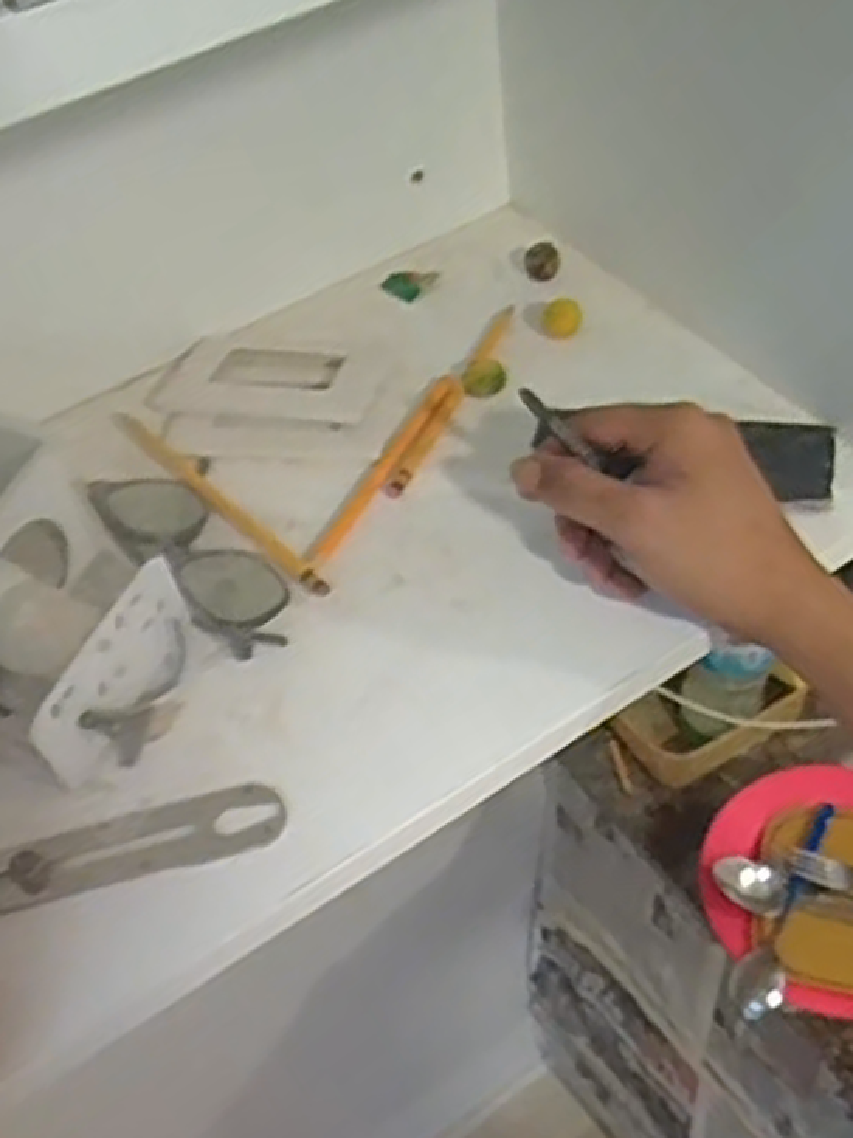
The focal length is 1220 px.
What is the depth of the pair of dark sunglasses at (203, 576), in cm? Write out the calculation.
Edges: (103, 480), (282, 646)
Physical span across the line of sight ≈ 11.6 cm
Apparent span = √((282 - 103)² + (646 - 480)²) = 244 px
Distance from the camera = focal length × physical span / apparent span = 1220 × 11.6 / 244 = 58.0 cm
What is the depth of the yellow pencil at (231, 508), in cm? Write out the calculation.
Edges: (120, 414), (329, 593)
Physical span across the line of sight ≈ 13.6 cm
Apparent span = √((329 - 120)² + (593 - 414)²) = 275 px
Distance from the camera = focal length × physical span / apparent span = 1220 × 13.6 / 275 = 60.3 cm
